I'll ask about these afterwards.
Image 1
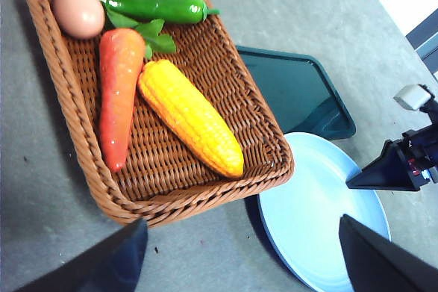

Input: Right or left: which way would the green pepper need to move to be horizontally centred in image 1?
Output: right
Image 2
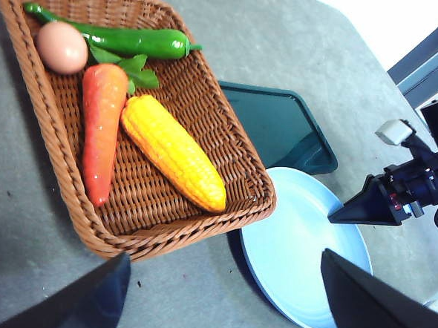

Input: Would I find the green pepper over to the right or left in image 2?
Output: left
